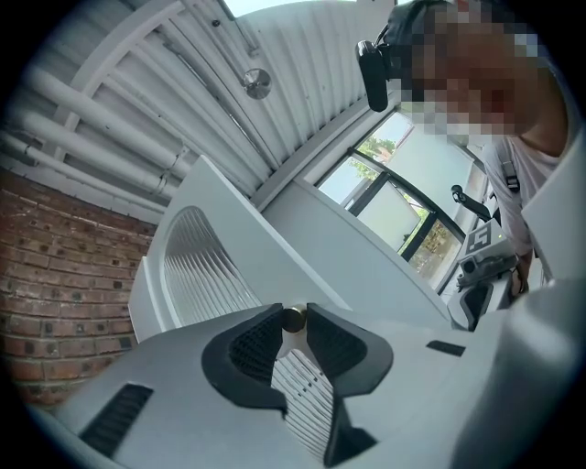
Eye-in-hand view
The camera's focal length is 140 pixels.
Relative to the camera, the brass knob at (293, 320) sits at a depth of 0.4 ft.
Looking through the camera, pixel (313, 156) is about 5.2 ft away.
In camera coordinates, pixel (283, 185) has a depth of 5.3 ft.
